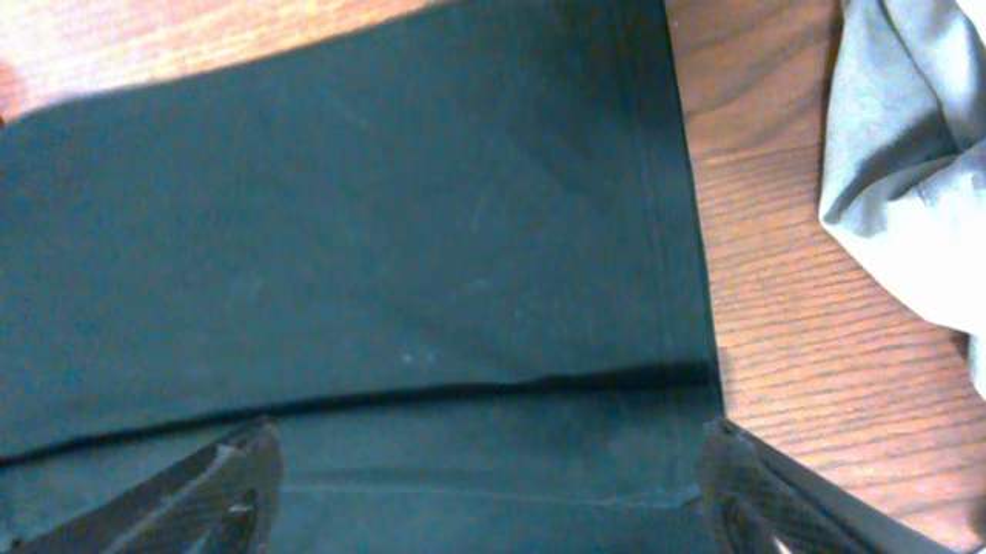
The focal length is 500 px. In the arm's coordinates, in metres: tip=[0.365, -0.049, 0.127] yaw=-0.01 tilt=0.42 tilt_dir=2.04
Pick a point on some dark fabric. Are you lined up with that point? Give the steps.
Dark fabric: pixel (344, 233)
Going straight down, the gripper lands at: (550, 334)
Gap right in the picture ≈ -0.102 m
Gap up in the picture ≈ 0.046 m
Picture right, in the arm's axes = (cos(yaw), sin(yaw)) = (cos(-0.01), sin(-0.01)) = (1.000, -0.010)
Picture up, in the arm's axes = (-sin(yaw), cos(yaw)) = (0.010, 1.000)
Move = gap right * picture right + gap up * picture up = -0.102 * (1.000, -0.010) + 0.046 * (0.010, 1.000) = (-0.102, 0.047) m
New position = tip + move = (0.365, -0.049) + (-0.102, 0.047) = (0.263, -0.002) m
Distance to move = sqrt((-0.102)^2 + 0.047^2) = 0.112 m
Lined up (within 0.02 m)? 0.112 >= 0.02, so no
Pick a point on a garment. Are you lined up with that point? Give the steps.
Garment: pixel (902, 210)
Going straight down, the gripper lands at: (550, 334)
Gap right in the picture ≈ 0.122 m
Gap up in the picture ≈ 0.053 m
Picture right, in the arm's axes = (cos(yaw), sin(yaw)) = (cos(-0.01), sin(-0.01)) = (1.000, -0.010)
Picture up, in the arm's axes = (-sin(yaw), cos(yaw)) = (0.010, 1.000)
Move = gap right * picture right + gap up * picture up = 0.122 * (1.000, -0.010) + 0.053 * (0.010, 1.000) = (0.123, 0.052) m
New position = tip + move = (0.365, -0.049) + (0.123, 0.052) = (0.488, 0.003) m
Distance to move = sqrt(0.123^2 + 0.052^2) = 0.134 m
Lined up (within 0.02 m)? 0.134 >= 0.02, so no
